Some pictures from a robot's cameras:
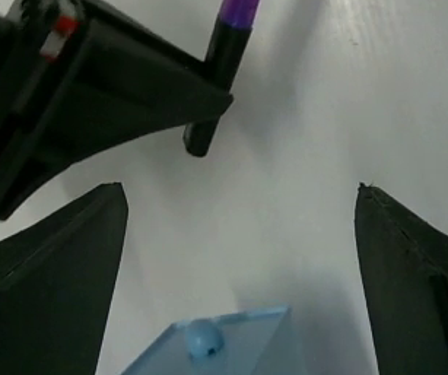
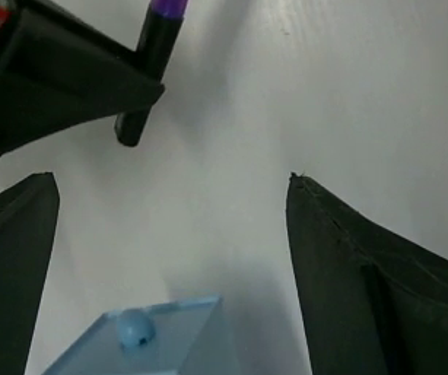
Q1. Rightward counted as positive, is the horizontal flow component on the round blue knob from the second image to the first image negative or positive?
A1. Positive

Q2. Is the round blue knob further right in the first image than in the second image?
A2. Yes

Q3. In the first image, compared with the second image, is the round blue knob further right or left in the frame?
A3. Right

